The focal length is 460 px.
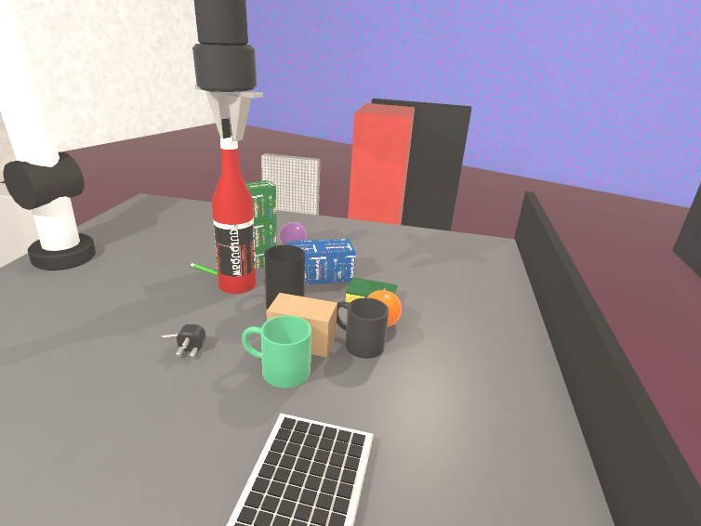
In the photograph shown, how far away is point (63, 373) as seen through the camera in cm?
68.7

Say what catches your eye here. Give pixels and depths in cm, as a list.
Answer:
- box [327,260]: 95.0 cm
- mug [283,357]: 66.3 cm

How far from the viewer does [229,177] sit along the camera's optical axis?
82.6 centimetres

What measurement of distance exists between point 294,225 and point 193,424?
21.93 inches

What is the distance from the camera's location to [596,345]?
25.28 inches

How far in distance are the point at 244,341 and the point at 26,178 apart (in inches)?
21.76

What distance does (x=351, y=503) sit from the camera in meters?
0.52

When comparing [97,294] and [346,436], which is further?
[97,294]

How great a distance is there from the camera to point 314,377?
714 mm

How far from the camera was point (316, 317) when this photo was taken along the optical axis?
0.73 m

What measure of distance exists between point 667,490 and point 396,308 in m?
0.45

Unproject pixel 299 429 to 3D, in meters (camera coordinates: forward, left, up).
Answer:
(0.600, 0.067, -0.218)

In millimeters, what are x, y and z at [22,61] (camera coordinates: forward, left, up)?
(820, 596, 366)

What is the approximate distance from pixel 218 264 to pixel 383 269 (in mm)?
365

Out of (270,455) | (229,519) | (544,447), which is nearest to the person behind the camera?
(229,519)

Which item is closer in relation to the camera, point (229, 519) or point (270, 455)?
point (229, 519)

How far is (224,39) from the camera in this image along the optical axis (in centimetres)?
58.8

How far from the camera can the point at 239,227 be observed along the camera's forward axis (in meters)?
0.85
